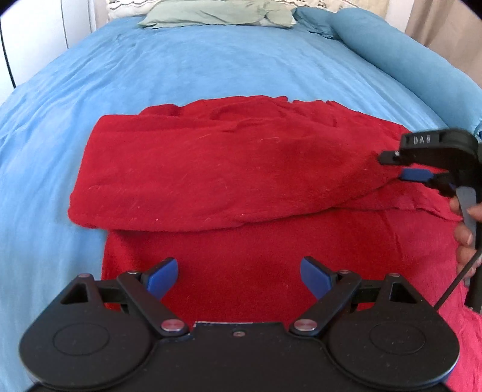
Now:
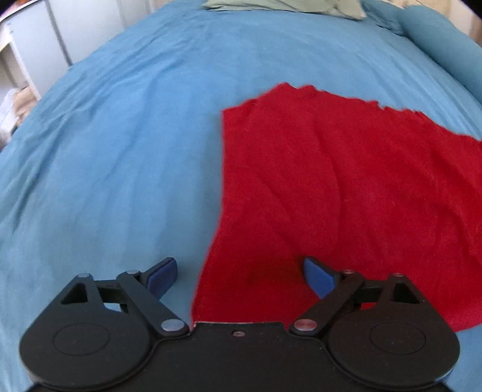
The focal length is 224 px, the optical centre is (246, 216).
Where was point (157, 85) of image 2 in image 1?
[84, 104]
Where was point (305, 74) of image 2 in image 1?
[217, 82]
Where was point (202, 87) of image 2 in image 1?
[121, 102]
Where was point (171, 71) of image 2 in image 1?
[98, 90]
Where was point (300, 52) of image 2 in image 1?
[218, 62]
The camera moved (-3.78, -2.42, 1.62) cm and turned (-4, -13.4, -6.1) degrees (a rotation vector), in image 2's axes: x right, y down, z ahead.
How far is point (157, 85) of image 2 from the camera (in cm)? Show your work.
Same point in image 1: (84, 104)
Lens distortion: too large to triangulate
Estimated depth ≈ 24.9 cm
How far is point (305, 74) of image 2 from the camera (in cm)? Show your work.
Same point in image 1: (217, 82)
Lens distortion: too large to triangulate
Estimated depth ≈ 26.4 cm
